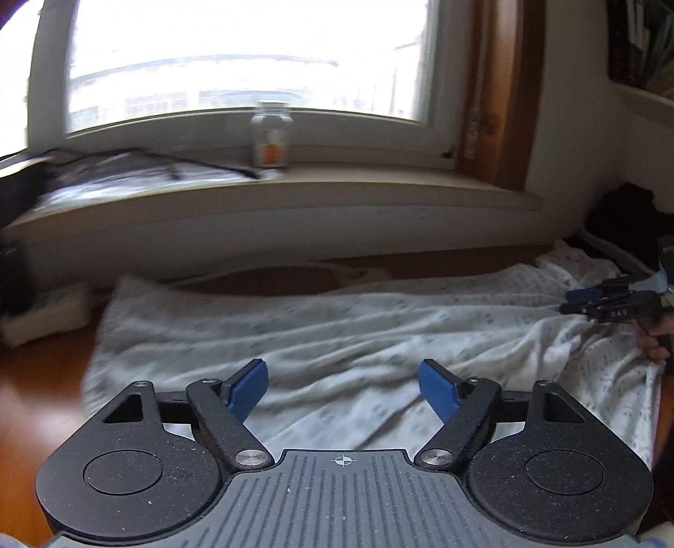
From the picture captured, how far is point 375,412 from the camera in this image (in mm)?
209

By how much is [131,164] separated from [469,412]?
0.421 meters

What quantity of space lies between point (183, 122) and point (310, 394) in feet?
1.231

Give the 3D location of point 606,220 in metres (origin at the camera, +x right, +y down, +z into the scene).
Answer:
(0.664, -0.160, 0.575)

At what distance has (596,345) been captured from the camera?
0.890 feet

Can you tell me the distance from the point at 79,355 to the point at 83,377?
35 millimetres

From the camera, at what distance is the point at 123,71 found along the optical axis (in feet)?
0.947

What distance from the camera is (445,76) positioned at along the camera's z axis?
1.457 ft

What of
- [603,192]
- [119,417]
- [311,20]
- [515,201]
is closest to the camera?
[119,417]

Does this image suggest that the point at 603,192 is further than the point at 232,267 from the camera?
Yes

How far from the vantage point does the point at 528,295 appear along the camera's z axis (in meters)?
0.380

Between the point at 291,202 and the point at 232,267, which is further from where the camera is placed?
the point at 232,267

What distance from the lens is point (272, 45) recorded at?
14.17 inches

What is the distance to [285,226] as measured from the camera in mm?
379

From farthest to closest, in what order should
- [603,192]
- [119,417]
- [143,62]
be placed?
[603,192] > [143,62] > [119,417]

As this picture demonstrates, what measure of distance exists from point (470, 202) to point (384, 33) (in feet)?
1.072

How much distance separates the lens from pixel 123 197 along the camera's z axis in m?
0.249

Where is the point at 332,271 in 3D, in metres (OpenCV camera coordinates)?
(-0.014, -0.015, 0.393)

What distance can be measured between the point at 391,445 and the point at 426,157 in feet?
1.580

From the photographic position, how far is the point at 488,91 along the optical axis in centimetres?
42.7

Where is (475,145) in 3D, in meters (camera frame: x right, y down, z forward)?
(0.232, -0.244, 0.481)

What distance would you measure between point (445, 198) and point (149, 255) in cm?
38.8

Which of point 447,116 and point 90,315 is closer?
point 90,315
